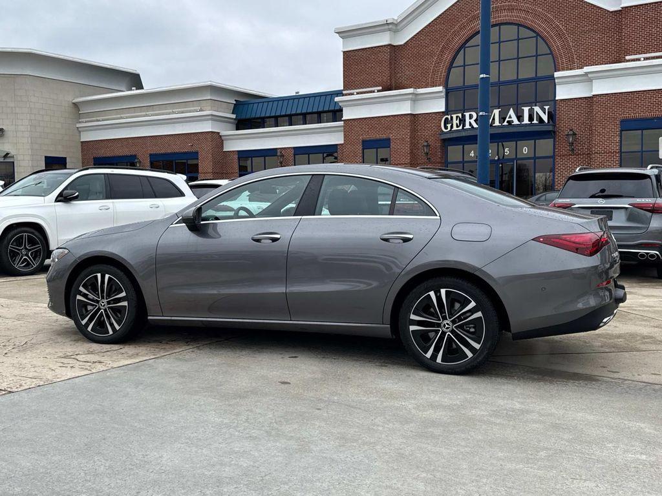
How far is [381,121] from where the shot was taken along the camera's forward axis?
3058cm

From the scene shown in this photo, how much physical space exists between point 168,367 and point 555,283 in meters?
2.90

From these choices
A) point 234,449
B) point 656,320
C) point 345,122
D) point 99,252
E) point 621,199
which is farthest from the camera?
point 345,122

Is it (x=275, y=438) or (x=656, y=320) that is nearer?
(x=275, y=438)

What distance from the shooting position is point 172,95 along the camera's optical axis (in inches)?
1473

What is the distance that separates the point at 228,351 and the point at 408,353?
1.51 metres

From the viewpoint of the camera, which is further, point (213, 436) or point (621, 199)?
point (621, 199)

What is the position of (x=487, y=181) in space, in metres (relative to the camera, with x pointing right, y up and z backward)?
(2.86, 1.22, -12.05)

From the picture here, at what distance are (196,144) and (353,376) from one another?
33.3 metres

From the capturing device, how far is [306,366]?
506 cm

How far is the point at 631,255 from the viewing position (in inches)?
390

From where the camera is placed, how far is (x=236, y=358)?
529cm

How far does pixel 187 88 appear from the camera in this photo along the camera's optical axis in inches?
1443

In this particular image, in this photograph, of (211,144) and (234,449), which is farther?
(211,144)

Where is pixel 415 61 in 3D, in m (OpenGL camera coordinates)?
(3.87, 8.59, -30.31)

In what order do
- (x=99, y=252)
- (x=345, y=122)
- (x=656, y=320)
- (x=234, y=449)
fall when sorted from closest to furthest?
(x=234, y=449)
(x=99, y=252)
(x=656, y=320)
(x=345, y=122)

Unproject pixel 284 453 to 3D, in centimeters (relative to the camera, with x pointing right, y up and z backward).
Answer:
(-24, -104, -336)

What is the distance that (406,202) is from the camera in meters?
5.03

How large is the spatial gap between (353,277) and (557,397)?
165 cm

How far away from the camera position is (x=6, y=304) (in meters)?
8.06

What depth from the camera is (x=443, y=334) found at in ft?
15.6

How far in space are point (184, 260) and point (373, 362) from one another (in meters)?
1.78

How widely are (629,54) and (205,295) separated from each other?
81.1ft
